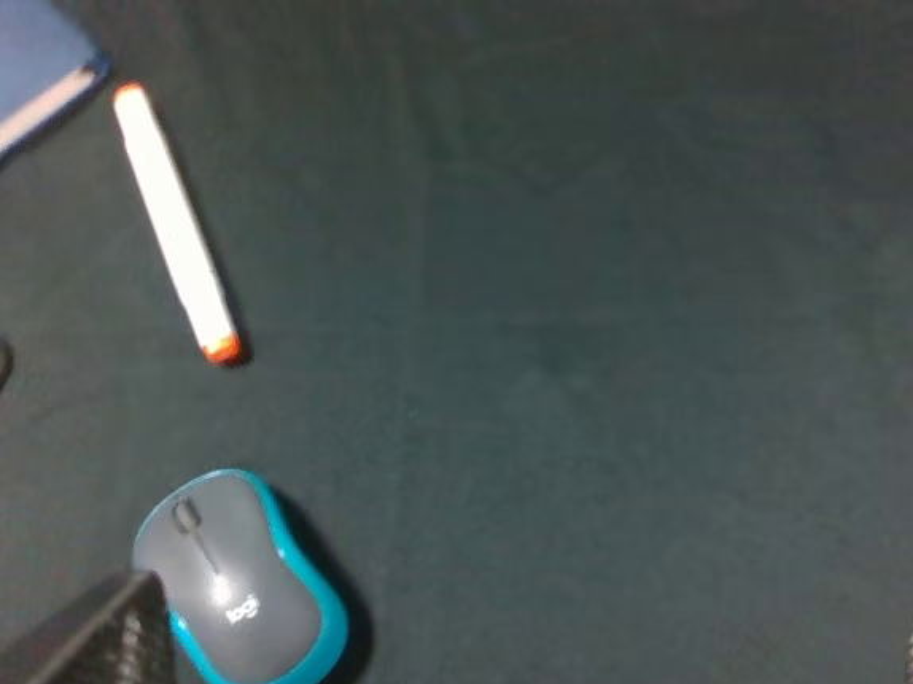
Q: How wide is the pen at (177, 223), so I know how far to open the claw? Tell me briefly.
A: Around 0.02 metres, I'd say.
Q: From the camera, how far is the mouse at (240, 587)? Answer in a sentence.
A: That's 0.35 metres.
